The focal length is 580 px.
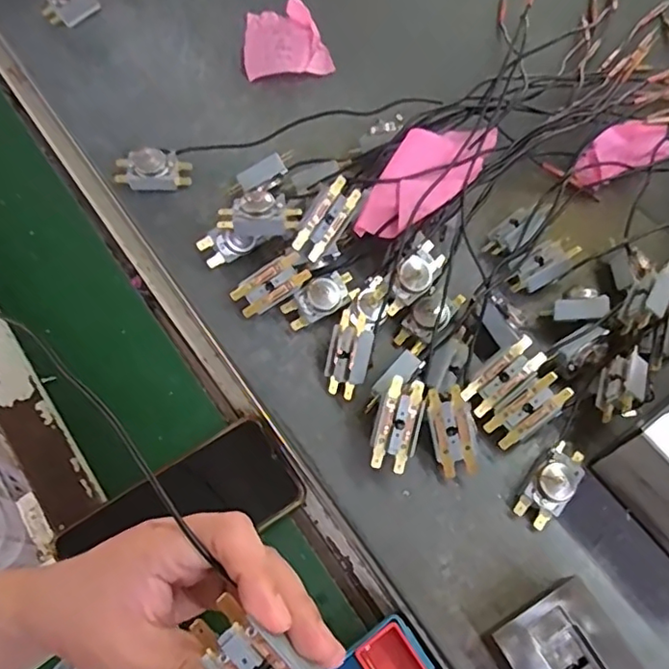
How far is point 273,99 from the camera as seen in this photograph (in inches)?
21.60

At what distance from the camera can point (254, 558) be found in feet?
0.724

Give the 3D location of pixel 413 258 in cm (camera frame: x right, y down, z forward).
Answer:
(5.6, -5.3, 41.3)

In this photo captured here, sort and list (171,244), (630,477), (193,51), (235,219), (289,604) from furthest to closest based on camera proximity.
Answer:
1. (193,51)
2. (171,244)
3. (235,219)
4. (630,477)
5. (289,604)

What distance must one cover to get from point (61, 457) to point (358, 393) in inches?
8.73

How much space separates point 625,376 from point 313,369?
0.212 meters

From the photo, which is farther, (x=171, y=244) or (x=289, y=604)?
(x=171, y=244)

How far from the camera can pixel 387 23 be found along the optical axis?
65.9cm

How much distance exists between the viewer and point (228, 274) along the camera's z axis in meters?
0.455

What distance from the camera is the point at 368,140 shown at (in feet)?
1.609

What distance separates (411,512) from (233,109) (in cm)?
38.4

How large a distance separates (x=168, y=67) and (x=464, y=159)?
0.293 metres

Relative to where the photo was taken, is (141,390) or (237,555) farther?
(141,390)

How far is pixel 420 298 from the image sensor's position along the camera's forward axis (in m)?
0.421

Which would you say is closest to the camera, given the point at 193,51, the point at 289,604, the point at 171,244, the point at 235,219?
the point at 289,604

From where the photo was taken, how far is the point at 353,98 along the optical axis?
1.856ft

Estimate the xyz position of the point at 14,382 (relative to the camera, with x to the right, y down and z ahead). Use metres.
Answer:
(-0.243, 0.037, 0.448)

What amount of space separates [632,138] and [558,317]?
17.3 cm

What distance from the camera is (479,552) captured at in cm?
36.7

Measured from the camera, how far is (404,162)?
445mm

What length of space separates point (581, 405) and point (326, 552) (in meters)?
0.209

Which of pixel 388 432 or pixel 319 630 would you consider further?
pixel 388 432

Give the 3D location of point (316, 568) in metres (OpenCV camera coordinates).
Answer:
(-0.013, 0.162, 0.393)
